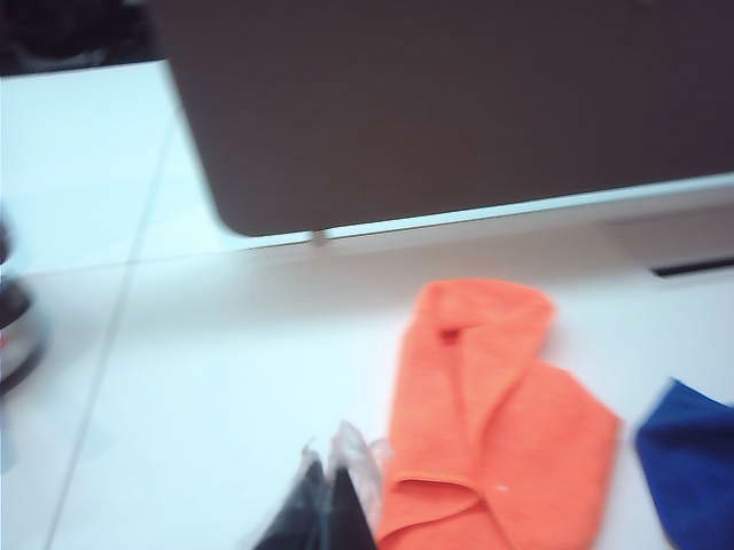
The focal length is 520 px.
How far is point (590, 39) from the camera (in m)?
0.470
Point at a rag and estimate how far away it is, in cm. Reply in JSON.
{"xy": [687, 458], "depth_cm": 35.5}
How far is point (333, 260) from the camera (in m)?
0.547
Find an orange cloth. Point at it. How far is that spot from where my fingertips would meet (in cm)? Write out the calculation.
Where the fingertips would meet: pixel (325, 484), depth ≈ 9.5 cm
Orange cloth: pixel (494, 423), depth ≈ 36.9 cm
Ahead = object depth − fingertip depth = 36.9 − 9.5 = 27.4 cm
Right of the fingertips ≈ 9.3 cm
Down from the fingertips ≈ 6.6 cm
Total distance = √(ahead² + right² + down²) = √(27.4² + 9.3² + 6.6²) = 29.7 cm
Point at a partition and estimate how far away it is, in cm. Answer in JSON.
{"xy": [459, 103], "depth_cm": 48.8}
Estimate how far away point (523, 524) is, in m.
0.313
